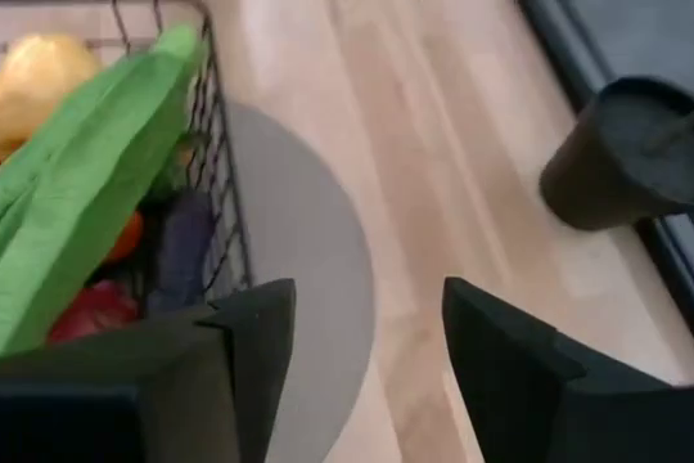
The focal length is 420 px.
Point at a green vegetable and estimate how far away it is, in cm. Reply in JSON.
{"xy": [4, 263], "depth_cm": 18.1}
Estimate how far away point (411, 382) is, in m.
0.32
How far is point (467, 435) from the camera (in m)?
0.32
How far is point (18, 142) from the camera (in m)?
0.26
